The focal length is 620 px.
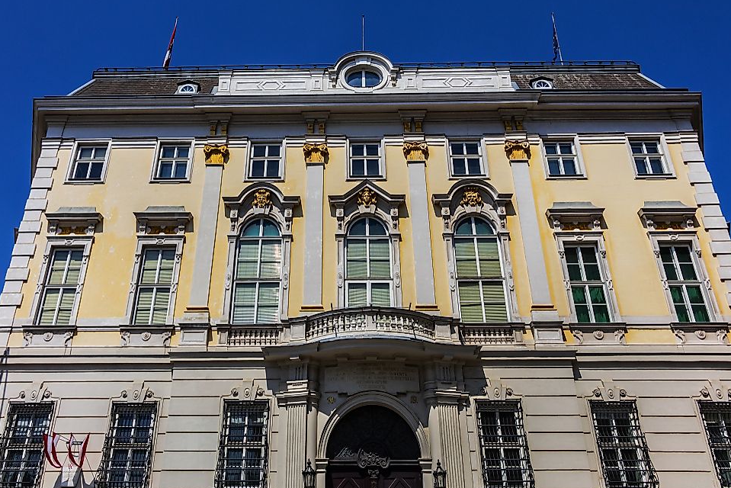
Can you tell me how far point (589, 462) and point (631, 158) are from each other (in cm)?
1067

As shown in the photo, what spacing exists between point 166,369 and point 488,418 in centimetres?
921

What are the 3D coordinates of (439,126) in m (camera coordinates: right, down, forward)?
(2.65, -4.22, 22.18)

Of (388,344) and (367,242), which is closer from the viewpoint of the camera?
(388,344)

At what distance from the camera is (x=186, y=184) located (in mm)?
21002

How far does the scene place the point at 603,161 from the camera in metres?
21.5

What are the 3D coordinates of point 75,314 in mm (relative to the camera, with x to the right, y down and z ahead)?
(-8698, 2117, 18572)

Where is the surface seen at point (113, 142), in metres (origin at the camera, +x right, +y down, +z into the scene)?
(-8.90, -3.57, 21.90)

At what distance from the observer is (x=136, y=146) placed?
21.8 metres

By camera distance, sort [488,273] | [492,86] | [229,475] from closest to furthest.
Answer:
1. [229,475]
2. [488,273]
3. [492,86]

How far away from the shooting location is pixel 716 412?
56.4ft

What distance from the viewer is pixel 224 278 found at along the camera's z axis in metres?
19.2

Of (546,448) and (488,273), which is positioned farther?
(488,273)

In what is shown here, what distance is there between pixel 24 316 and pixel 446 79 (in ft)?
53.8

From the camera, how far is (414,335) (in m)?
16.9

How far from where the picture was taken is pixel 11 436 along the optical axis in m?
16.9

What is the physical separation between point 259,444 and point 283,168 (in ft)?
30.4

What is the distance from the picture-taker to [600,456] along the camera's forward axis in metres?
16.6

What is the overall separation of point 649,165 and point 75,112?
20333mm

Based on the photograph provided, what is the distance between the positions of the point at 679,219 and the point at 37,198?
2120 cm

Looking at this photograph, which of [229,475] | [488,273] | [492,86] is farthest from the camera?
[492,86]

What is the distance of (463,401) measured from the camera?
55.9 ft
